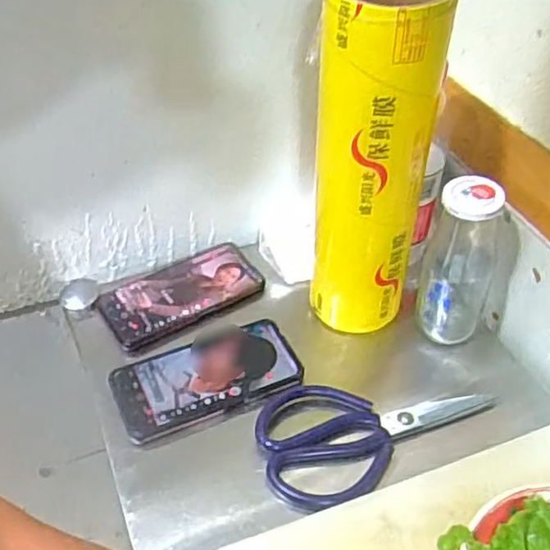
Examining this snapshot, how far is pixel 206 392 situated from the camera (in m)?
0.566

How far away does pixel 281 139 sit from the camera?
65.5 cm

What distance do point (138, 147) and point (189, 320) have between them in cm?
17.2

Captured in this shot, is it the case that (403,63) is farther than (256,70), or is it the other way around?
(256,70)

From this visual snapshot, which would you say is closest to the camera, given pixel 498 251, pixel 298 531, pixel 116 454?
pixel 298 531

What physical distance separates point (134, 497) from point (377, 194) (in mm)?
308

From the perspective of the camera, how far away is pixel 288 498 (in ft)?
1.629

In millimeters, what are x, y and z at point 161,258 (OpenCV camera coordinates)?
(-123, -18, 699)

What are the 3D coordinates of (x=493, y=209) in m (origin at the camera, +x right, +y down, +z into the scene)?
(0.173, -0.052, 0.510)

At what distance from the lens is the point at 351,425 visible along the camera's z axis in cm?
54.3

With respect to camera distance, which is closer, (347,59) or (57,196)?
(347,59)

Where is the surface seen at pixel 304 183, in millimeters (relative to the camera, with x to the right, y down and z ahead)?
(32, -98, 690)

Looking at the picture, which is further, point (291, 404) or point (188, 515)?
point (291, 404)

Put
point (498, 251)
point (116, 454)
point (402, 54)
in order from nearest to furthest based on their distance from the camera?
1. point (402, 54)
2. point (116, 454)
3. point (498, 251)

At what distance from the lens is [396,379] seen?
2.134ft

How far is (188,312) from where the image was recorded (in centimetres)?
63.9

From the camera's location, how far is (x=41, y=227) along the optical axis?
61.4cm

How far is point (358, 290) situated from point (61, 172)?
291mm

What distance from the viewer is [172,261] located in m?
0.703

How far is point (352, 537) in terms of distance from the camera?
0.470 m

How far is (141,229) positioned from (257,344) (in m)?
0.175

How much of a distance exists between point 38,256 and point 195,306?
161 mm

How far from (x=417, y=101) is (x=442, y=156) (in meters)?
0.159
